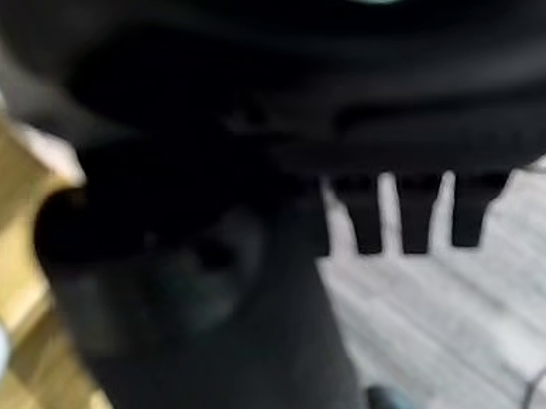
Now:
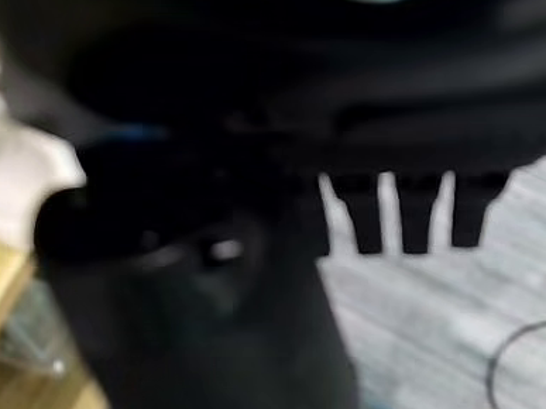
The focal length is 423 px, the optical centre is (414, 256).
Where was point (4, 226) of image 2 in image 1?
hidden
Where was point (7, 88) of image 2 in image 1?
on the gripper
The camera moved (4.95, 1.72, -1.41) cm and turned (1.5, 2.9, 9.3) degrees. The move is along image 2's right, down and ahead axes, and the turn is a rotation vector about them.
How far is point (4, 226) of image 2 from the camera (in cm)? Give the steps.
Match in image 1: hidden, so can't triangulate
Estimated depth ~ 32.8 cm
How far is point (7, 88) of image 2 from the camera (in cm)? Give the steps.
Match in image 1: it moves with the camera, so can't triangulate
Estimated depth ~ 6.3 cm
